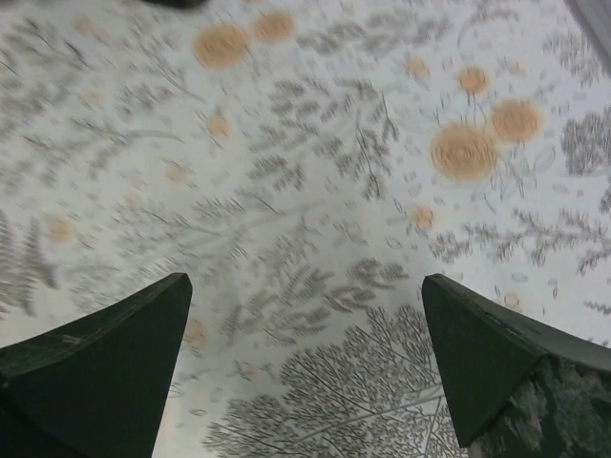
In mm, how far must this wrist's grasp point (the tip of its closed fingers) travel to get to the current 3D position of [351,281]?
85

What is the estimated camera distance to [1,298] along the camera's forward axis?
237mm

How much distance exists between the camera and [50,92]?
28.7cm

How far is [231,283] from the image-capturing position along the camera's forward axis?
233mm

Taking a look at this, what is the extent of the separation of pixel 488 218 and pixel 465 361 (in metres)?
0.148

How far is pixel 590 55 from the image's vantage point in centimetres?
27.5

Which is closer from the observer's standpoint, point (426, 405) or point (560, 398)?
point (560, 398)

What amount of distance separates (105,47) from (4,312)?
192 millimetres

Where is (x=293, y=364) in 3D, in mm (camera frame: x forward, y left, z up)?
(216, 6, -72)

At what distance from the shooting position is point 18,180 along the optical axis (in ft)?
0.864

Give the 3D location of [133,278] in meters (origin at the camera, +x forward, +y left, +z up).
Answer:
(0.237, 0.099, -0.028)

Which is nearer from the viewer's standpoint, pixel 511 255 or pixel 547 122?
pixel 511 255

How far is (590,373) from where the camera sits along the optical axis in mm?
63

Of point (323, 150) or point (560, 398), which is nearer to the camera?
point (560, 398)

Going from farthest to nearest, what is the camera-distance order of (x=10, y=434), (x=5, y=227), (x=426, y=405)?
(x=5, y=227)
(x=426, y=405)
(x=10, y=434)

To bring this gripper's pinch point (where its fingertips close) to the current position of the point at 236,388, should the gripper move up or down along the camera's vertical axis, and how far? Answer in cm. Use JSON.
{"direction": "down", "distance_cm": 6.3}

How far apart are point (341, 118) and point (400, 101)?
0.041 metres

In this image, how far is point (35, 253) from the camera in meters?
0.246

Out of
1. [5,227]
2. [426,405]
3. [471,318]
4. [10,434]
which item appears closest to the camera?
[10,434]

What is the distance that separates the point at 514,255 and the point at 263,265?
0.142m

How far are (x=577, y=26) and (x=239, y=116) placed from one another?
9.52 inches

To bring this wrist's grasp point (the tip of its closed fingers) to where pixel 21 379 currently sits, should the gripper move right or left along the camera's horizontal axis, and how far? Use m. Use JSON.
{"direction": "left", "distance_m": 0.044}

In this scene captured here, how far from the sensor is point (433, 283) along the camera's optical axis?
0.141 meters

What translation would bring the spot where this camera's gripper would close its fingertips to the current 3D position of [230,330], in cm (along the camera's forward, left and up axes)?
(7.5, 4.1, -3.5)

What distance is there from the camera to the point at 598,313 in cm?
21.7

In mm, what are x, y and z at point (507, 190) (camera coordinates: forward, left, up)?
(244, -120, 23)

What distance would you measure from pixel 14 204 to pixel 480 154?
292 mm
